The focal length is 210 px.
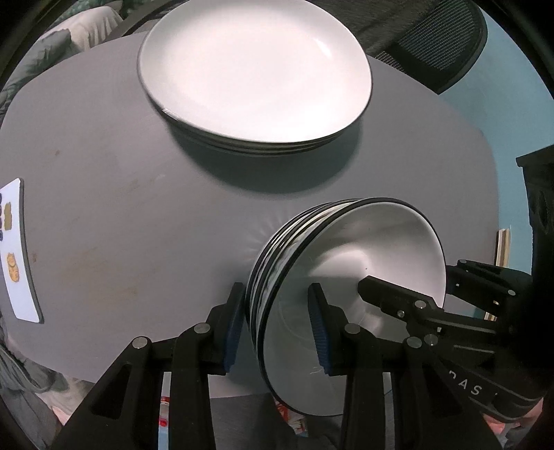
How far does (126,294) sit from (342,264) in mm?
166

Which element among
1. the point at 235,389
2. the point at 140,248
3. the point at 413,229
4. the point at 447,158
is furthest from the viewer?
the point at 447,158

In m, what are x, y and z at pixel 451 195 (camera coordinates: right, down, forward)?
(0.248, -0.055, 0.221)

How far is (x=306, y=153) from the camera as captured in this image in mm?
164

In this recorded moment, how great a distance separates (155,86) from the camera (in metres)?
0.122

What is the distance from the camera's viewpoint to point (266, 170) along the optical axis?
0.514 ft

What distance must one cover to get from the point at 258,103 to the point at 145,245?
138 mm

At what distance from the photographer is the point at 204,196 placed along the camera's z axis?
14.7cm

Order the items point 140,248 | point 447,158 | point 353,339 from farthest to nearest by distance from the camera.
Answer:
point 447,158 → point 140,248 → point 353,339

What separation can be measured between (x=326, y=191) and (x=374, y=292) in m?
0.091

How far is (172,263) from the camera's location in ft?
0.473

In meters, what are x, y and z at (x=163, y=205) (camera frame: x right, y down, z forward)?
(-0.082, -0.021, 0.140)

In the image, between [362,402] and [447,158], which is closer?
[362,402]

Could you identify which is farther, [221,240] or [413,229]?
[221,240]

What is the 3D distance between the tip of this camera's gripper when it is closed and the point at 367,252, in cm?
6.5

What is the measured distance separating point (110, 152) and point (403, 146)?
0.285 m

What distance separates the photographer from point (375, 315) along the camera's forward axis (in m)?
0.127

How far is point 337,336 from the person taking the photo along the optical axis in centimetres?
7.1

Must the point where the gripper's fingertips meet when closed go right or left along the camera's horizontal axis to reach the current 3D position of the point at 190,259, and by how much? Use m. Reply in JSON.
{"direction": "left", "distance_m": 0.063}

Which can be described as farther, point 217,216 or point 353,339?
point 217,216

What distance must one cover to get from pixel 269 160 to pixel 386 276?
12.0cm

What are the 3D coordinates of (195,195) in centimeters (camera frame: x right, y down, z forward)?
(-5.9, -2.8, 14.5)

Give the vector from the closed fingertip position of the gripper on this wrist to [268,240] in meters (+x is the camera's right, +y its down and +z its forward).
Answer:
(-0.005, -0.030, 0.030)

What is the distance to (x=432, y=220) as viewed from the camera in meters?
0.210

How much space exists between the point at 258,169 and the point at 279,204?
3.2cm

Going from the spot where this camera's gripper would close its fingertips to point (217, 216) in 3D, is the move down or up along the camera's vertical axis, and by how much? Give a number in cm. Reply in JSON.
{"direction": "up", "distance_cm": 4.7}

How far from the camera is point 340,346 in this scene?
0.066 meters
